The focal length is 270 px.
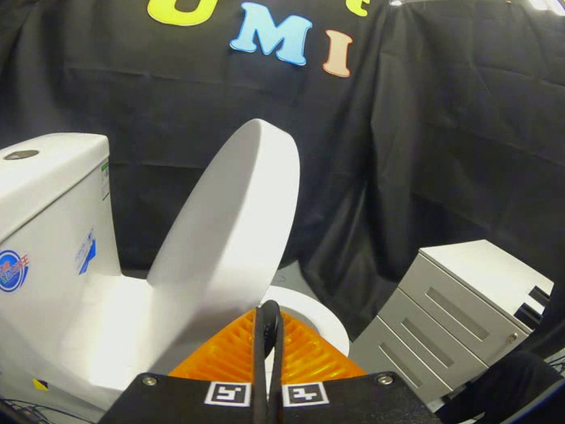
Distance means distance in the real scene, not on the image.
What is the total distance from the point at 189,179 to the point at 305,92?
0.667 meters

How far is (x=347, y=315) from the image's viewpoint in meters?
1.078

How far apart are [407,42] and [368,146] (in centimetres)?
77.1

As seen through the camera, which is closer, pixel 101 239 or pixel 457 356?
pixel 101 239

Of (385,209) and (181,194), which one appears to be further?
(385,209)

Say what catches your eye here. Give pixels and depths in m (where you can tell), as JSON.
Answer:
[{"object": "grey drawer cabinet", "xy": [451, 313], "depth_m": 0.442}, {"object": "lid", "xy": [232, 224]}, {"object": "white seat ring", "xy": [319, 317]}]

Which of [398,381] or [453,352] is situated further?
[453,352]

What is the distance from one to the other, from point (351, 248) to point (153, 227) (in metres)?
0.883

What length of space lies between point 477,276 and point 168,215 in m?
1.036

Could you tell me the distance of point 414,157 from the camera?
107.3 cm

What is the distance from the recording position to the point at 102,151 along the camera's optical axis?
0.321m

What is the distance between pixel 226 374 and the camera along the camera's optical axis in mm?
83

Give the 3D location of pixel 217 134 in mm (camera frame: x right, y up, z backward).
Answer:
(-248, 338, -953)

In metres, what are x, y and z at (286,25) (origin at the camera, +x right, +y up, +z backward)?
(0.027, 0.949, -0.907)

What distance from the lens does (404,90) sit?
109.9 cm

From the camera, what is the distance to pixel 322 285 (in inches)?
45.72

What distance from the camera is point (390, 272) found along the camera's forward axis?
1.135 m

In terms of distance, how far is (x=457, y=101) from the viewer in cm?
88.2
